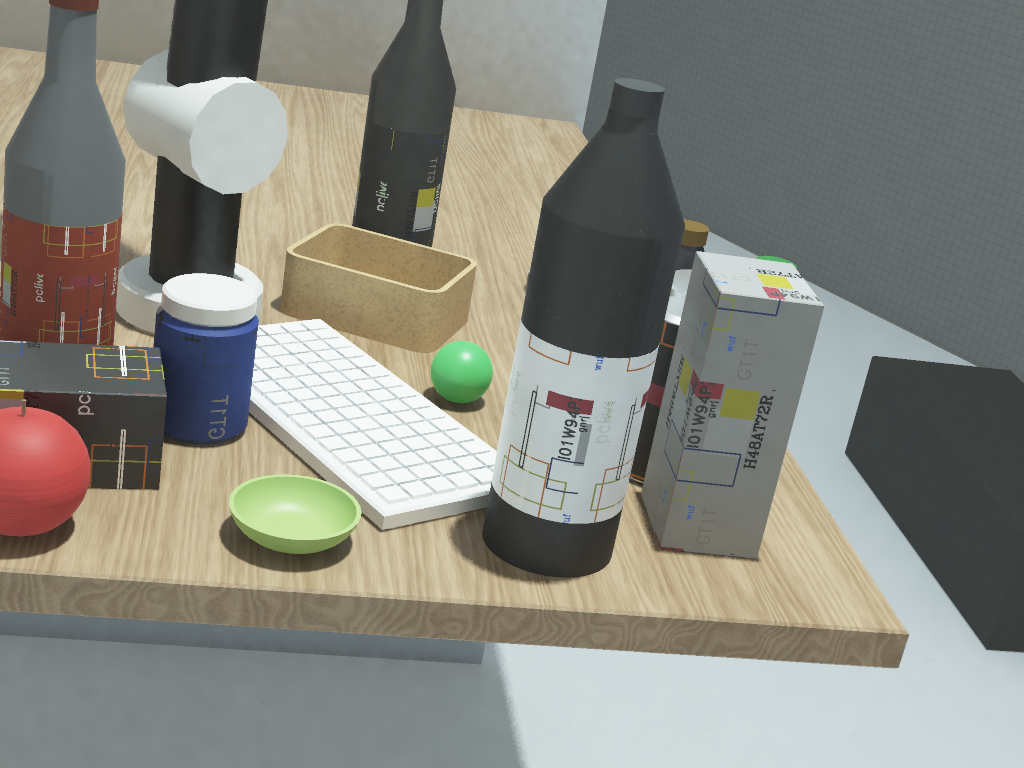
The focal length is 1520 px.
(1) Is the gap between the camera and the jar at (206,356) smaller than 20 inches? (Y/N)
Solution: N
(2) Is the gap between the camera and the spot at pixel (983,262) smaller than 400 inches? (Y/N)
Solution: Y
(3) Is the gap between the camera and the bin at (375,296) smaller than 20 inches? (Y/N)
Solution: N
(4) Is the gap between the camera and the bottle at (587,346) smaller than 80 inches? (Y/N)
Solution: Y
(5) Is the gap between the camera and the bowl at (294,513) smaller than 20 inches? (Y/N)
Solution: N
(6) Is the gap between the camera and the spot at pixel (171,295) smaller than 20 inches? (Y/N)
Solution: N
